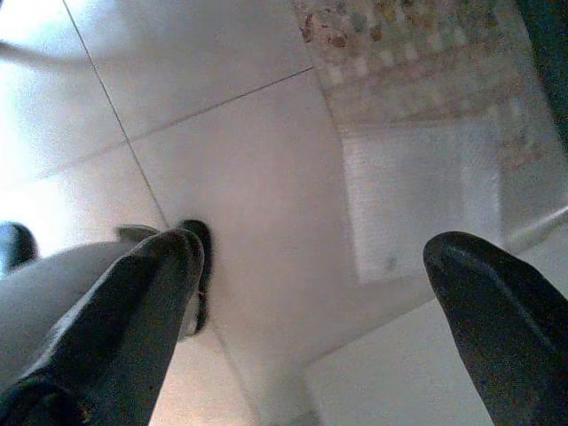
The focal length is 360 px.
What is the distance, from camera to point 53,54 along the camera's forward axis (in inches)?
22.71

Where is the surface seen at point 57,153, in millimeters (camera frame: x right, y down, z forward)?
(-375, -95, 591)

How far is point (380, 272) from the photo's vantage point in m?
0.697

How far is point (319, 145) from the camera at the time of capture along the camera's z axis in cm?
65.5

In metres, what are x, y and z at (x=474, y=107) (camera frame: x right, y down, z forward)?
(0.374, -0.203, 0.700)

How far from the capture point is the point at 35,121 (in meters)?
0.582

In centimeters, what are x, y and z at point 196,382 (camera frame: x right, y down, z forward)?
(-16.1, 31.6, 66.3)

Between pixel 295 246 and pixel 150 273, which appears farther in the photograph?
pixel 295 246

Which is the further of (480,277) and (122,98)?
(122,98)

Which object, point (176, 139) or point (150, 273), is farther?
point (176, 139)

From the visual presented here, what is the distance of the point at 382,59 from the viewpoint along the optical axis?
2.171 ft

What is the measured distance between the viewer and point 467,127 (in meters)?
0.699

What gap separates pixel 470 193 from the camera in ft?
2.340

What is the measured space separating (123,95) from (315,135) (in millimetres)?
334

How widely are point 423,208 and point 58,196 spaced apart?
65.8 cm

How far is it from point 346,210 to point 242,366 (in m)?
0.352

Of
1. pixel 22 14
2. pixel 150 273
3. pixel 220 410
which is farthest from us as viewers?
pixel 220 410

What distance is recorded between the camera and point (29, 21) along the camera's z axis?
56.8 cm

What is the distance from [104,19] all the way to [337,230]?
0.536m

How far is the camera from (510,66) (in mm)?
707

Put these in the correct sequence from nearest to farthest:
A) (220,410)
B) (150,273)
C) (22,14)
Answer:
(150,273), (22,14), (220,410)

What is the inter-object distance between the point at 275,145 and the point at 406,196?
0.890ft

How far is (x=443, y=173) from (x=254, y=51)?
1.388 ft
